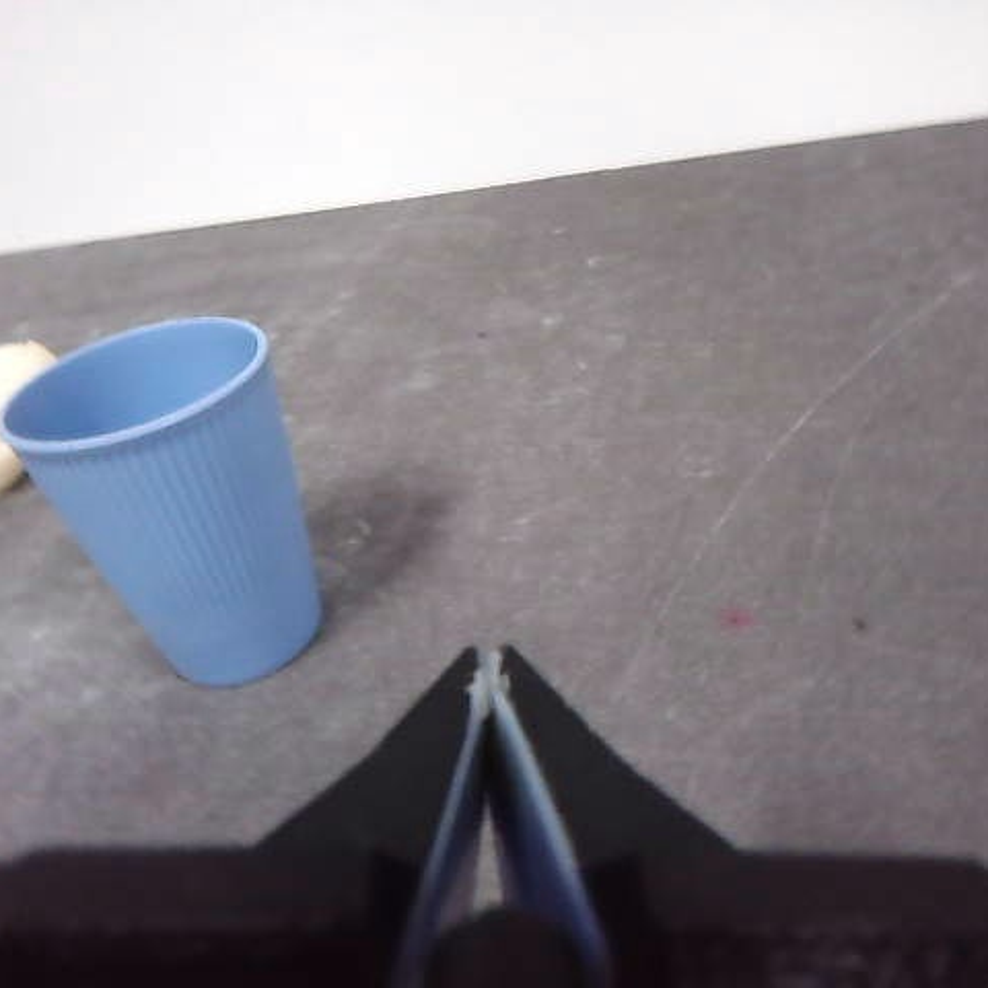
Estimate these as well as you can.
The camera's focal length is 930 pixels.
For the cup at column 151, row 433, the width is 7 centimeters.
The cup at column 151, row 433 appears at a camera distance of 25 centimeters.
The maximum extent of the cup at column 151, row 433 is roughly 12 centimeters.
